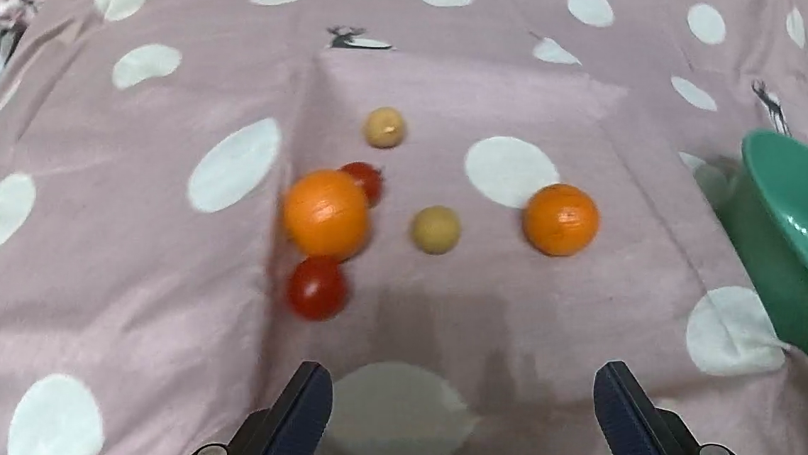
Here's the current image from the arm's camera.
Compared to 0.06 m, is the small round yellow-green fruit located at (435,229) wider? No
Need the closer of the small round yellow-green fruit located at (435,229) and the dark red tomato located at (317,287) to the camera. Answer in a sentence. Checking the small round yellow-green fruit located at (435,229) against the dark red tomato located at (317,287), the one with less depth is the dark red tomato.
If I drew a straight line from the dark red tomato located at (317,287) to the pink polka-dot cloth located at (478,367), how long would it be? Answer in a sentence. The dark red tomato located at (317,287) and the pink polka-dot cloth located at (478,367) sit about 0.085 m from each other.
